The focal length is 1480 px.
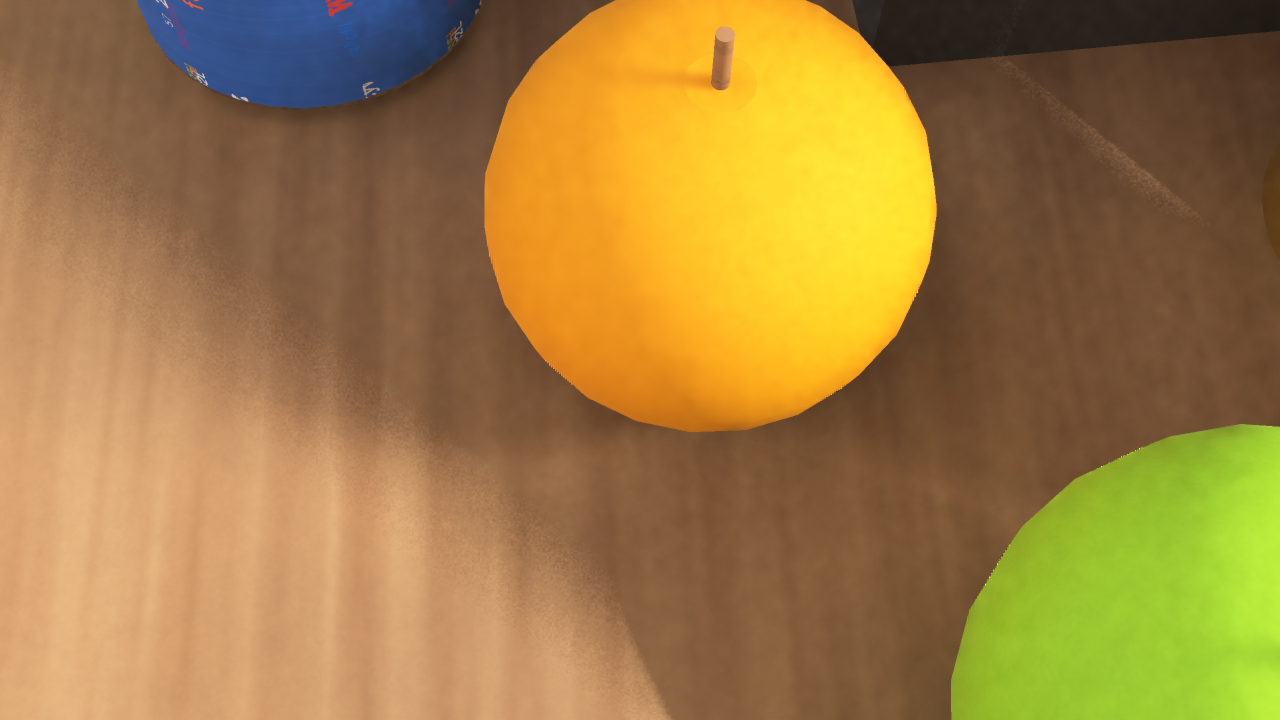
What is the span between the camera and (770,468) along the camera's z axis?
0.789ft

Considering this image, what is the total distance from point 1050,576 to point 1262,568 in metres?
0.024

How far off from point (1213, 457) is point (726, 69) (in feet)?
0.254

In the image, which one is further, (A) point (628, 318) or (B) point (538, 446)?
(B) point (538, 446)

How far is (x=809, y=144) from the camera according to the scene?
19.6 centimetres

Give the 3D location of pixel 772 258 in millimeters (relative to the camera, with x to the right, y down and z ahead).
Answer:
(17, -13, 194)

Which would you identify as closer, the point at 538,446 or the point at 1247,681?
the point at 1247,681

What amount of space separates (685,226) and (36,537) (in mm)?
118

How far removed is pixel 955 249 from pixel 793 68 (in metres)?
0.071

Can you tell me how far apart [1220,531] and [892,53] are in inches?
5.23

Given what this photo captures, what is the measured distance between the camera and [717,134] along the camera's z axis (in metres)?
0.195

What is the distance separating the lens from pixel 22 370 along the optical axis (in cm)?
24.7

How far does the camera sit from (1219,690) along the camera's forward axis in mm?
156

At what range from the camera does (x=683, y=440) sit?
0.243 m

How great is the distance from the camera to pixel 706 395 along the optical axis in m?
0.206

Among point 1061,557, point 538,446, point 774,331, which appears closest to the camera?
point 1061,557

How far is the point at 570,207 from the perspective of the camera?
0.199m

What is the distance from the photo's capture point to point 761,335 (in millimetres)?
199

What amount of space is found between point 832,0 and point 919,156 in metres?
0.084

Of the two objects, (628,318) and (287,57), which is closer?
(628,318)

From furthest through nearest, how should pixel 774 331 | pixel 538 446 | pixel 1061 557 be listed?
pixel 538 446
pixel 774 331
pixel 1061 557

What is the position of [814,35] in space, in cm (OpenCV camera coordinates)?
(2.4, -4.5, 20.6)

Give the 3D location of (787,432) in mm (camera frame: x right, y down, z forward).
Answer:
(24, 12, 243)
